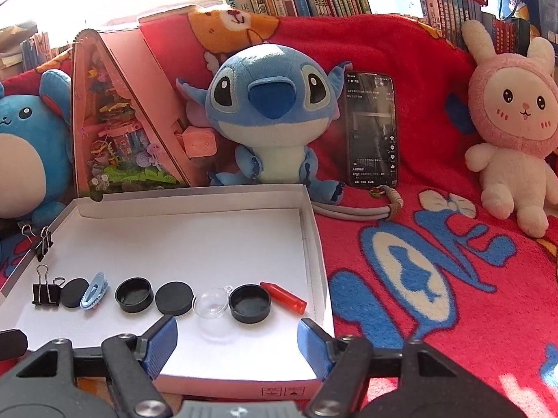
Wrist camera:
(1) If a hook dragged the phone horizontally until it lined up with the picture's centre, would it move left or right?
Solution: left
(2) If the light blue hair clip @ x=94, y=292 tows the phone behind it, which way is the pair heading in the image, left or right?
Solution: left
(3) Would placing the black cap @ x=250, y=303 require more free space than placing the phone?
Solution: no
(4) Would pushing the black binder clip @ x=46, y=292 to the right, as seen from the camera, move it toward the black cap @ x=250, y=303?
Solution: yes
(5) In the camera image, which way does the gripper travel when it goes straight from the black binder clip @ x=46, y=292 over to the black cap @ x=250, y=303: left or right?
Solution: right
